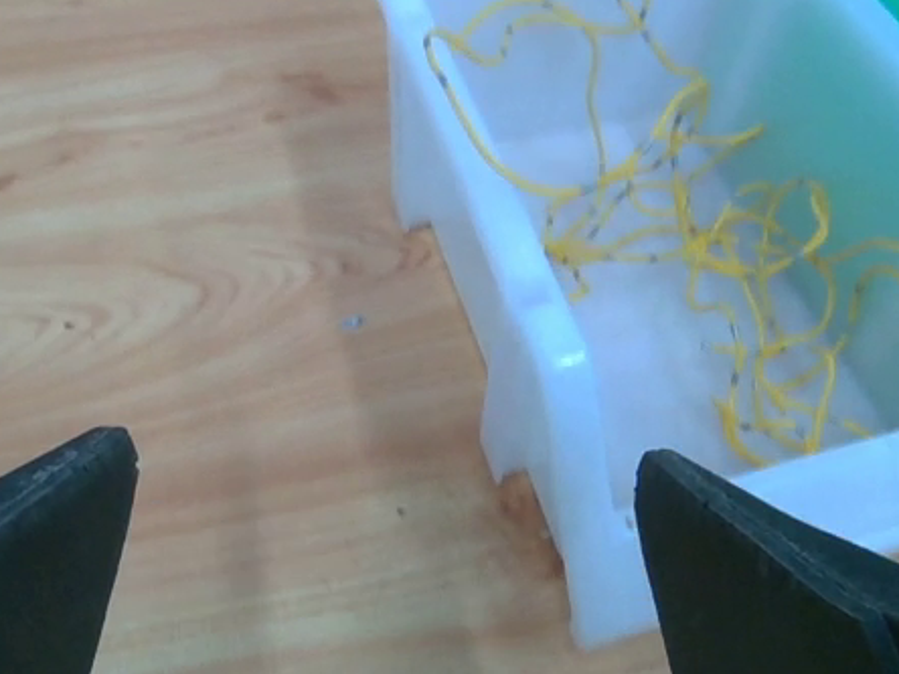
Guess how far the white bin at column 529, row 363 is from the lens. In millimetres, please. Number only.
Answer:
170
how far left or right do the fingers have to go to be in line with the white bin at column 529, row 363
In millimetres, please.
Answer:
right by 27
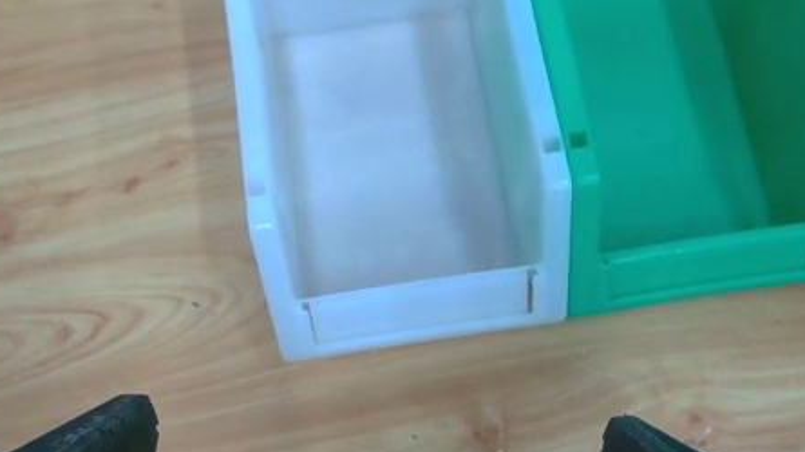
Guess how far the white bin at column 413, row 308 is from the lens. In millimetres, please. Number only.
Answer:
319
how far left or right do the fingers have to go to be in line with the white bin at column 413, row 308
In millimetres, please.
Answer:
right by 12
